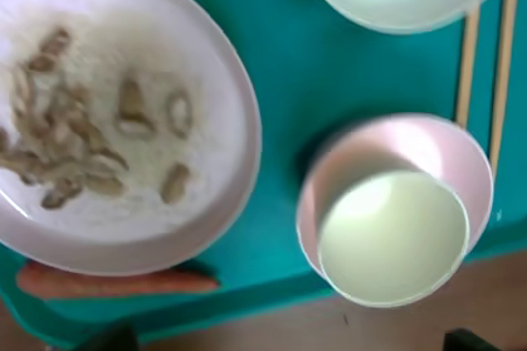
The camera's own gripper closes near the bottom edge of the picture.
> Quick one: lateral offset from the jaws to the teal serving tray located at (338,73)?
right: 2.9 cm
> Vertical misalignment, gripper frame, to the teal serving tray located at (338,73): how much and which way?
up: 3.1 cm
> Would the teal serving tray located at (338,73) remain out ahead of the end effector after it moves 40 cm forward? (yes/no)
no
